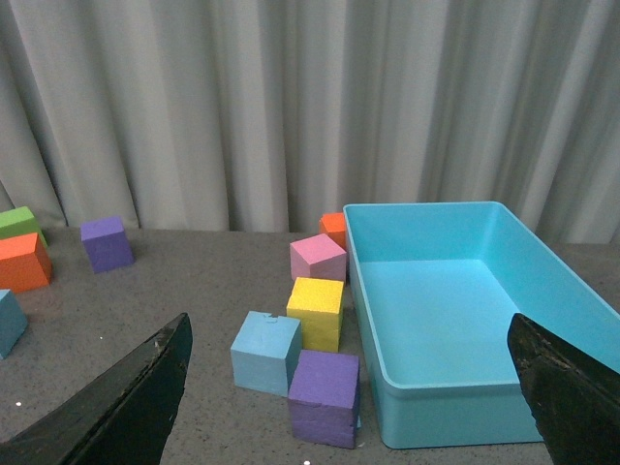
Could you estimate how far the surface at column 490, row 225 is from the camera?
Answer:
59 centimeters
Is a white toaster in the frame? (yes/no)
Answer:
No
How far would I have to move to get from the surface at column 380, row 94 to the surface at column 293, row 235 in a straight line?
Answer:
28 centimeters
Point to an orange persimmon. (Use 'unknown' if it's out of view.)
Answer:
unknown
